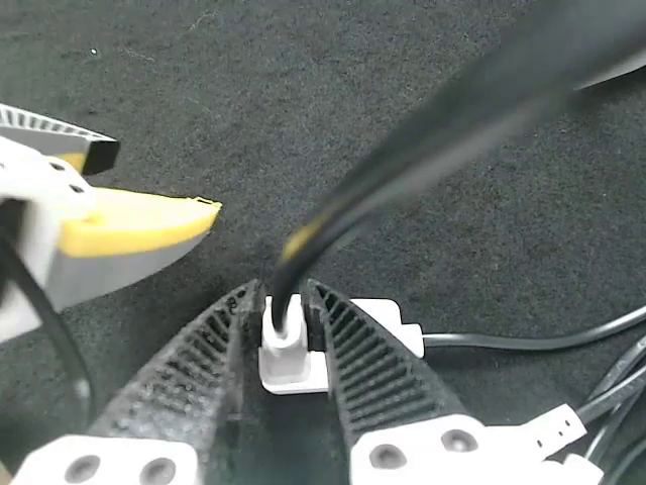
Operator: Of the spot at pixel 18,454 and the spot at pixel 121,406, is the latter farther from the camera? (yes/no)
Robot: No
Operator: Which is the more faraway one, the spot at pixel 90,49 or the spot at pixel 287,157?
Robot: The spot at pixel 90,49
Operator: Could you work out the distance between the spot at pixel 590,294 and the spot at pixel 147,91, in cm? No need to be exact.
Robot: About 21 centimeters
